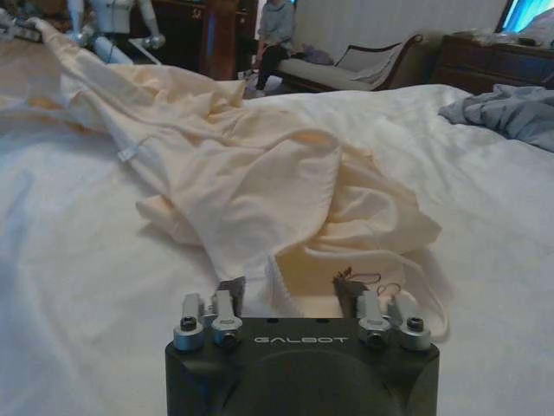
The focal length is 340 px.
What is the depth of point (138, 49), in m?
2.289
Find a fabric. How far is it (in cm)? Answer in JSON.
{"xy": [278, 17], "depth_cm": 357.9}
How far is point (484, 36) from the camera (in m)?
2.587
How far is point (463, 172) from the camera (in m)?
0.597
